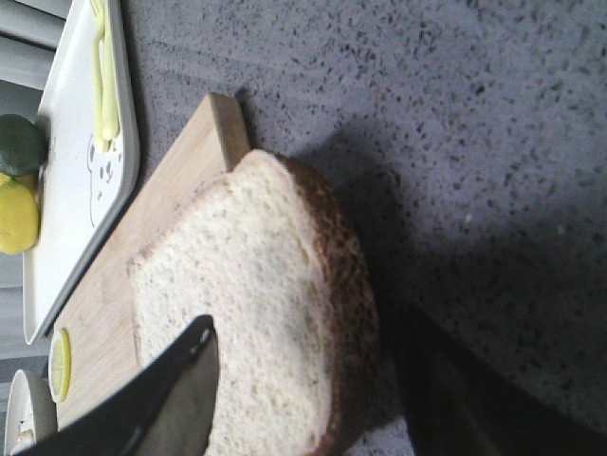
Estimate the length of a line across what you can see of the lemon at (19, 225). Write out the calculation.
True size ≈ 8.5 cm
Opposite edges: (19, 182), (19, 252)
Size in the image = 252 − 182 = 70 px
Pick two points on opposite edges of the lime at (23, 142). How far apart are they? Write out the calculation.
True size ≈ 6.9 cm
Opposite edges: (23, 118), (23, 174)
Size in the image = 174 − 118 = 56 px
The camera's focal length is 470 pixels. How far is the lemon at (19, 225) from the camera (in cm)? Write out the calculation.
Depth = focal length × true size ÷ size in the image = 470 × 8.5 ÷ 70 = 57.1 cm
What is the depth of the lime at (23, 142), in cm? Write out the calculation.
Depth = focal length × true size ÷ size in the image = 470 × 6.9 ÷ 56 = 57.9 cm
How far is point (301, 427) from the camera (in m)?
0.13
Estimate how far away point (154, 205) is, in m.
0.26
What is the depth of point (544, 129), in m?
0.12
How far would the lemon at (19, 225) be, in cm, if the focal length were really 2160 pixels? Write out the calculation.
Depth = focal length × true size ÷ size in the image = 2160 × 8.5 ÷ 70 = 262.3 cm
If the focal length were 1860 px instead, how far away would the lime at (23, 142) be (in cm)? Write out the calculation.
Depth = focal length × true size ÷ size in the image = 1860 × 6.9 ÷ 56 = 229.2 cm
